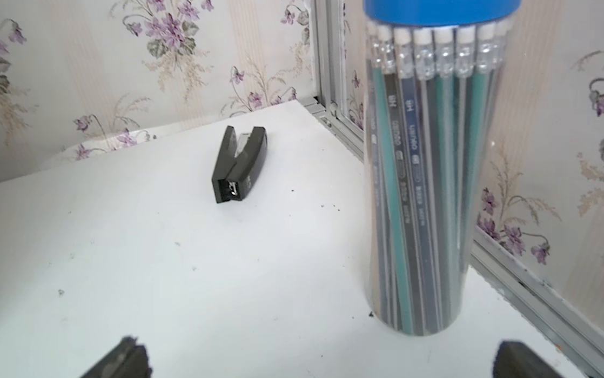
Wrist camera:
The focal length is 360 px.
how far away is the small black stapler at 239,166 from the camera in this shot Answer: Approximately 37.8 centimetres
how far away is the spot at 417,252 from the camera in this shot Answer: Approximately 21.2 centimetres
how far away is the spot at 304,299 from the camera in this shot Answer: Approximately 27.7 centimetres
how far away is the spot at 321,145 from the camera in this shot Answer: Approximately 44.1 centimetres
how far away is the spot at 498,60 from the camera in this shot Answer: Approximately 15.7 centimetres
